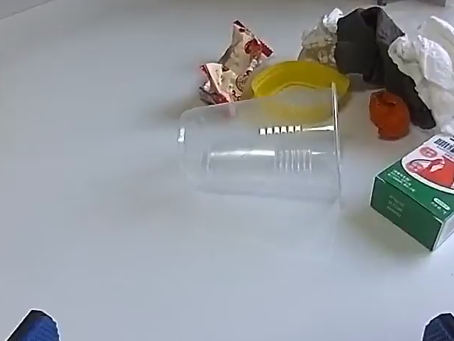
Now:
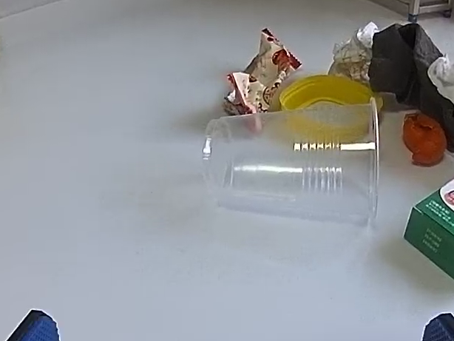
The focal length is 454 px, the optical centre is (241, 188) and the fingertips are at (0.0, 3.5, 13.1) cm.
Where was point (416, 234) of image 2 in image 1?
[380, 201]
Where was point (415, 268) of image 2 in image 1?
[383, 234]
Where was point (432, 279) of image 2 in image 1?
[399, 243]
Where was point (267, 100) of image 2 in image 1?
[240, 87]
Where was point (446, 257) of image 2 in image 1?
[409, 221]
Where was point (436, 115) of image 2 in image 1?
[400, 92]
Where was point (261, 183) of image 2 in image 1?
[237, 167]
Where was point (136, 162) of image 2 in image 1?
[118, 153]
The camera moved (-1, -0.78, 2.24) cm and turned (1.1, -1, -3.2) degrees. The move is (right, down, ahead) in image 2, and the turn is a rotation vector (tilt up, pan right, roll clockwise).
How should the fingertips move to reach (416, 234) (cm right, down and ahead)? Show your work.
Match in image 1: (380, 201)
Lens distortion: too large to triangulate
Depth ≈ 24.0 cm
Right of the camera ≈ 9.8 cm
Down from the camera ≈ 2.5 cm
Offset = (right, down, depth) - fingertips = (9.8, 2.5, 24.0) - (0.0, 3.5, 13.1) = (9.8, -1.0, 10.9) cm
Would the fingertips close on that exact spot? no
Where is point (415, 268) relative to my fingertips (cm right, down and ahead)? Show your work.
Match in image 1: (383, 234)
Lens distortion: too large to triangulate
Depth ≈ 23.4 cm
Right of the camera ≈ 9.6 cm
Down from the camera ≈ 4.4 cm
Offset = (right, down, depth) - fingertips = (9.6, 4.4, 23.4) - (0.0, 3.5, 13.1) = (9.6, 0.9, 10.3) cm
Would the fingertips close on that exact spot? no
